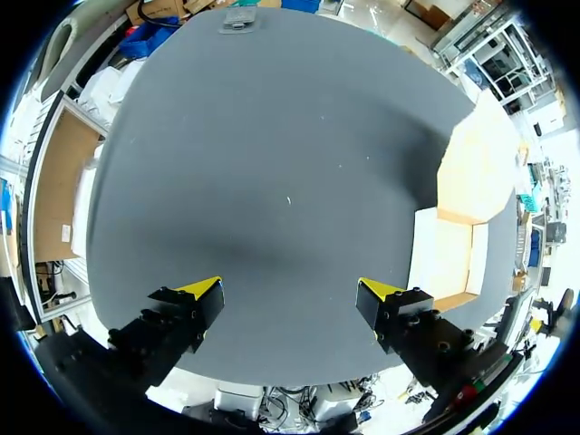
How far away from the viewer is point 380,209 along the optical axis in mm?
219

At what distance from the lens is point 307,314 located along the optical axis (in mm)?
195

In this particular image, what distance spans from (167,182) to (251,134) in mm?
113

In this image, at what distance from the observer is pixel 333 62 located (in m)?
0.23

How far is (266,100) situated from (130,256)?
26.0 centimetres

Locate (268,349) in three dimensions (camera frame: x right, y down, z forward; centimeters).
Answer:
(-2.7, 16.3, 18.5)

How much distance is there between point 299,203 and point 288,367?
0.21 metres

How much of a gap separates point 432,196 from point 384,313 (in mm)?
253

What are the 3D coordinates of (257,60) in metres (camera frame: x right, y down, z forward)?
(-0.051, -0.229, 0.217)

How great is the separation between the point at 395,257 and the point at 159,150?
12.83 inches

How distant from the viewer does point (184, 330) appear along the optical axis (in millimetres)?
57

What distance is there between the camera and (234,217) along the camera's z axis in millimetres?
193

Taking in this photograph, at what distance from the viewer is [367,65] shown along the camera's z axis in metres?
0.25

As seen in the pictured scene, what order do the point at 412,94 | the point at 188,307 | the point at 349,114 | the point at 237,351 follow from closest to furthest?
the point at 188,307, the point at 237,351, the point at 349,114, the point at 412,94

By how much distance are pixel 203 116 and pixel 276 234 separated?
6.69 inches

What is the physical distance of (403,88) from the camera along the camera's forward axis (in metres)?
0.25

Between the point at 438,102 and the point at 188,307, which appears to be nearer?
the point at 188,307

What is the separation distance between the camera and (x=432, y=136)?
0.822ft

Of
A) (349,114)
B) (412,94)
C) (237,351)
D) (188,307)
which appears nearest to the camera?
(188,307)

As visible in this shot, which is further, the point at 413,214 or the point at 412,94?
the point at 412,94

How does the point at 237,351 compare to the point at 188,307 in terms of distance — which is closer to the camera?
the point at 188,307

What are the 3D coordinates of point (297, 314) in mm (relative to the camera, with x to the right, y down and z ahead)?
(7, 115, 194)

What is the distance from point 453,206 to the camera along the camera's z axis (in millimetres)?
185
